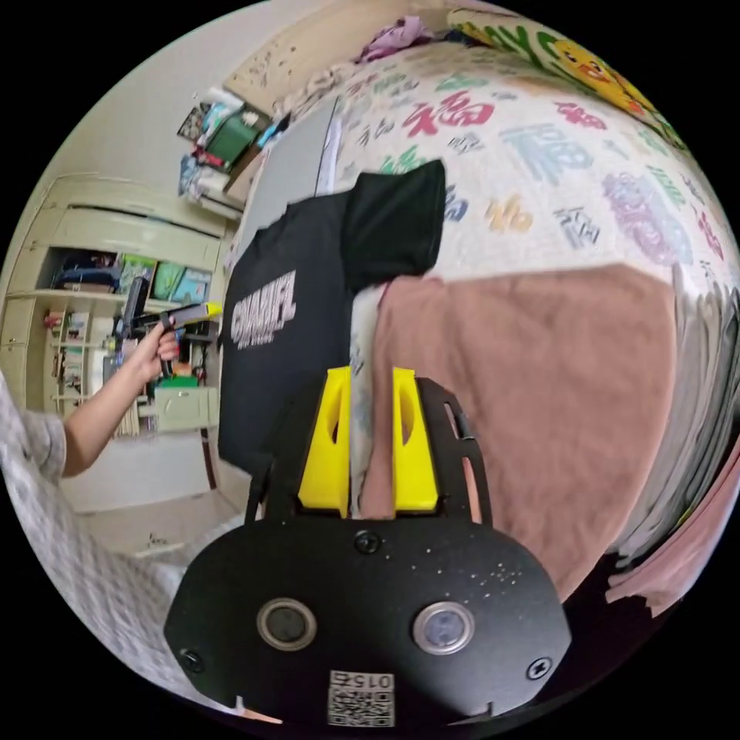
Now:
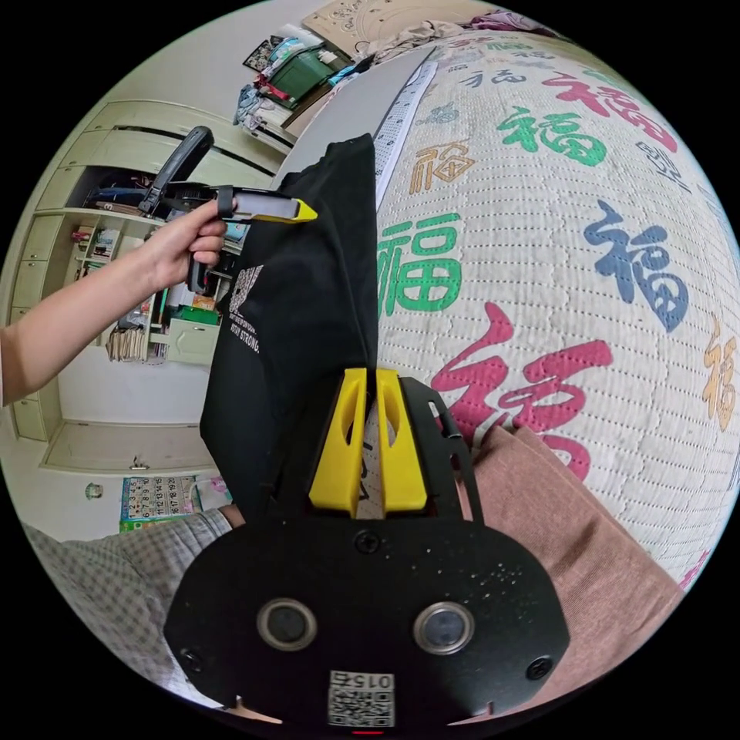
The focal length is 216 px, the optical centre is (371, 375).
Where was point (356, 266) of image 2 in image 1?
[322, 271]
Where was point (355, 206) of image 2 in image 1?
[313, 242]
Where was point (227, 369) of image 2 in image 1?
[238, 381]
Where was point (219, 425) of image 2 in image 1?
[238, 432]
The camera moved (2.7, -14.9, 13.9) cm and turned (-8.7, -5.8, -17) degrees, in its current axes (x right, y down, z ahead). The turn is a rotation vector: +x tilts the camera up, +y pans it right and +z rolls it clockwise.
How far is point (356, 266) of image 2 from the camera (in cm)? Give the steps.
Match in image 1: (322, 271)
Lens distortion: too large to triangulate
Estimated depth ~ 18.8 cm
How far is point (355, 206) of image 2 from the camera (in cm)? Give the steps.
Match in image 1: (313, 242)
Lens distortion: too large to triangulate
Estimated depth ~ 19.1 cm
